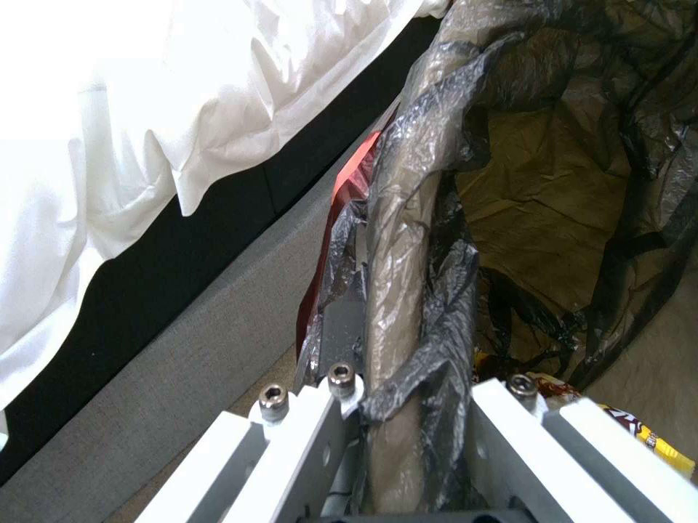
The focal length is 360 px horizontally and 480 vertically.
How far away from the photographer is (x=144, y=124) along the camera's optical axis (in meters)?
0.304

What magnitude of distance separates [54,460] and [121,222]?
0.935 feet

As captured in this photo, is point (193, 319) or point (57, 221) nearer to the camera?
point (57, 221)

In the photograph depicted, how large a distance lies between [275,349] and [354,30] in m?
0.412

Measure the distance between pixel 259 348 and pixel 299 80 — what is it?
1.120 ft

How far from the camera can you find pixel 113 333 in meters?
0.443

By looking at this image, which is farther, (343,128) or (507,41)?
(343,128)

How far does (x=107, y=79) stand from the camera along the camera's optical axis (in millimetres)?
285

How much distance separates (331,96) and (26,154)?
0.344 metres

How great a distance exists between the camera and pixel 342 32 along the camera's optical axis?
19.40 inches

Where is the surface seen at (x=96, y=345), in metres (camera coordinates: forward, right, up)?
(0.433, -0.303, -0.073)

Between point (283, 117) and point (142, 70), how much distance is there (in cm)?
17.1

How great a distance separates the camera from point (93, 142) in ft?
0.984

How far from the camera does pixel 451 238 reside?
0.388 ft

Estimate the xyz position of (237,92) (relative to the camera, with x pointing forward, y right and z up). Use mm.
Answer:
(358, -109, 129)

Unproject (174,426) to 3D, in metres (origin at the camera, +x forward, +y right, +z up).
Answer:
(0.553, -0.267, -0.187)

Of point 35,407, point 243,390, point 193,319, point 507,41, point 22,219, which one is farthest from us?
point 243,390

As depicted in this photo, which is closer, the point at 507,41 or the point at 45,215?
the point at 507,41

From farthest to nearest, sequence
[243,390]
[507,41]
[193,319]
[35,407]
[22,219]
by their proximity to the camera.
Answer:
[243,390] > [193,319] > [35,407] > [22,219] > [507,41]

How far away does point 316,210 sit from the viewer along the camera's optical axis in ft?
2.000

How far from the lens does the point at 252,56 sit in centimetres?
37.8

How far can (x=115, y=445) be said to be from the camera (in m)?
0.500

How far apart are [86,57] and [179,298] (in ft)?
0.881
